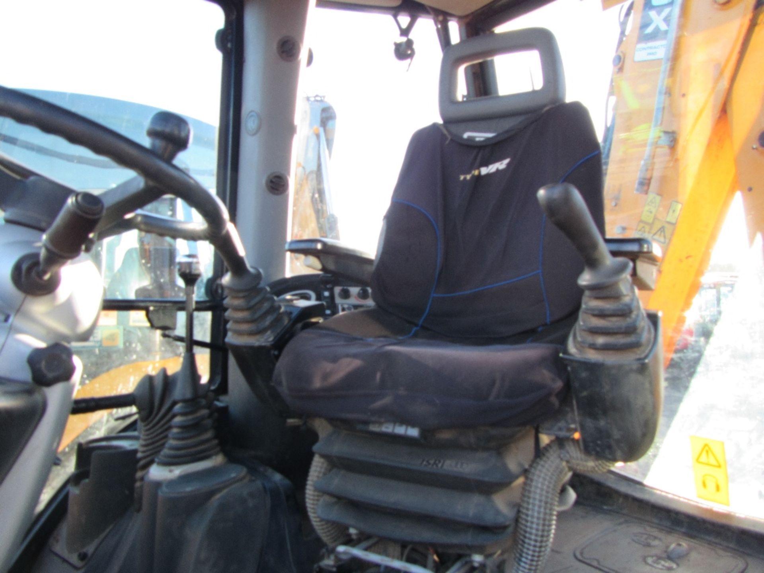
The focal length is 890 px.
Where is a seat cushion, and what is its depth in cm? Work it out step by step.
Pixel: (418, 375)
Edges: (278, 366), (564, 384)
Apparent size = sqrt((564 - 278)^2 + (384 - 366)^2) = 287 px
Real size: about 43.9 cm
Distance from the camera = focal length * real size / apparent size = 890 * 43.9 / 287 = 136.1 cm
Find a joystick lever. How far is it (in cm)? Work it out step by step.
Pixel: (597, 283)
Edges: (559, 183), (630, 354)
Apparent size = sqrt((630 - 559)^2 + (354 - 183)^2) = 185 px
Real size: about 25.5 cm
Distance from the camera = focal length * real size / apparent size = 890 * 25.5 / 185 = 122.7 cm
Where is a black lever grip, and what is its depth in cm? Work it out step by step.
Pixel: (582, 235)
Edges: (549, 185), (613, 284)
Apparent size = sqrt((613 - 549)^2 + (284 - 185)^2) = 118 px
Real size: about 15.7 cm
Distance from the camera = focal length * real size / apparent size = 890 * 15.7 / 118 = 118.4 cm
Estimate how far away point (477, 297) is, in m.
1.792
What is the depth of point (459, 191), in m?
1.889
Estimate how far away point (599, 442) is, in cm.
129.9
